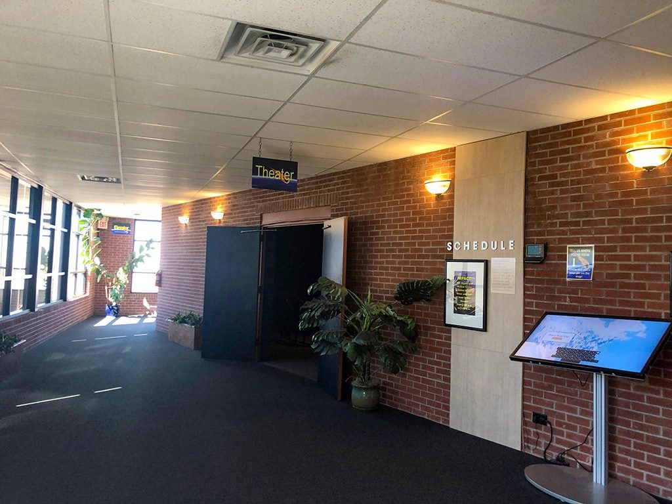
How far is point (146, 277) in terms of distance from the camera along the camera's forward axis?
14.7 meters

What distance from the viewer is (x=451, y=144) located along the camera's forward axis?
4.93m

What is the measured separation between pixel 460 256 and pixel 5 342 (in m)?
6.03

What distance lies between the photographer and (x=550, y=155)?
4164 mm

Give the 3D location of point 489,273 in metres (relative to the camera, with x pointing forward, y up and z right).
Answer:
(4.56, -0.21, 1.48)

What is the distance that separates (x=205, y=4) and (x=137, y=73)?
1161mm

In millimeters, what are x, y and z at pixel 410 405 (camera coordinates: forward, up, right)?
(5289, -1720, 833)

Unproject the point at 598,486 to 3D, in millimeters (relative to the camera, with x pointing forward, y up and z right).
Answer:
(3348, -1660, 1855)

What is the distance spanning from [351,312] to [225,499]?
288 cm

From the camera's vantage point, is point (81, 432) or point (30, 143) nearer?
point (81, 432)

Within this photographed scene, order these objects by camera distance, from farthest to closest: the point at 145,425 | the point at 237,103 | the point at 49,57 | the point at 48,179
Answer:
1. the point at 48,179
2. the point at 145,425
3. the point at 237,103
4. the point at 49,57

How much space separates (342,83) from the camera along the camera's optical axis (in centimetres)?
338

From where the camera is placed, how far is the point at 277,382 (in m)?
6.55

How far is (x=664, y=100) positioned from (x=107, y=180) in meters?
7.61

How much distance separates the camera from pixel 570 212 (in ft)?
13.1

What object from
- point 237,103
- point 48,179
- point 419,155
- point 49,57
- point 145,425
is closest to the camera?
point 49,57

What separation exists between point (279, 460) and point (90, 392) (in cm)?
313

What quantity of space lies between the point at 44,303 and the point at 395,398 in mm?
7926

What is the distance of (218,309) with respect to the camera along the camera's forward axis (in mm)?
8328

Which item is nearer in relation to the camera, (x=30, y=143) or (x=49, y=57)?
(x=49, y=57)

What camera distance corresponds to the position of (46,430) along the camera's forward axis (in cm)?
437

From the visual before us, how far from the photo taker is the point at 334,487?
11.2 ft
